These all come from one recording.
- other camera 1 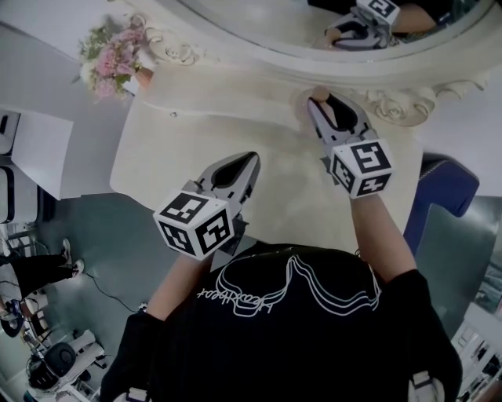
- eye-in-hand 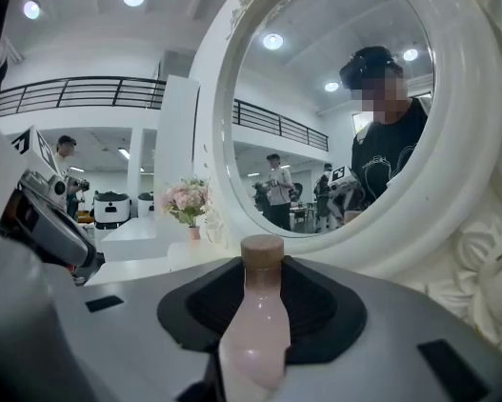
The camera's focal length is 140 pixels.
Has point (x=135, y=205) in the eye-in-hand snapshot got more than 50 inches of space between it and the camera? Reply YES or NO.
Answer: YES
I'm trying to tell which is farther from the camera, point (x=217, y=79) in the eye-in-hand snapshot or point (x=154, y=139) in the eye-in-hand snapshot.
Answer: Looks like point (x=154, y=139) in the eye-in-hand snapshot.
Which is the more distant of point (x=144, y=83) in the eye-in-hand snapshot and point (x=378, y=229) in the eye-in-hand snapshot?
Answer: It's point (x=144, y=83) in the eye-in-hand snapshot.
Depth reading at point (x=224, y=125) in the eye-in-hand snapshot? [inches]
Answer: Roughly 15.3 inches from the viewpoint.
